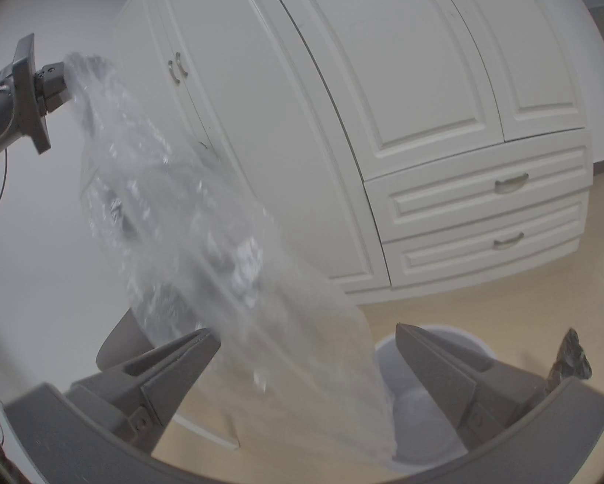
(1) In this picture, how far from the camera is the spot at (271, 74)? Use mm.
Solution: The spot at (271, 74) appears at a camera distance of 391 mm.
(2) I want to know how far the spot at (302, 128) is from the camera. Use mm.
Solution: The spot at (302, 128) appears at a camera distance of 449 mm.
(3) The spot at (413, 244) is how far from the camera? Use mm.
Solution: Along the camera's viewing axis, the spot at (413, 244) is 508 mm out.
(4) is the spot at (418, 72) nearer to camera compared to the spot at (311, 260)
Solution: yes
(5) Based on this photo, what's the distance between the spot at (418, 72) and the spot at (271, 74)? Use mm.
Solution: The real-world distance between the spot at (418, 72) and the spot at (271, 74) is approximately 363 mm.
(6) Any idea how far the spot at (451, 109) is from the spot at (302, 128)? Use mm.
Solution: The distance from the spot at (451, 109) to the spot at (302, 128) is 373 mm.
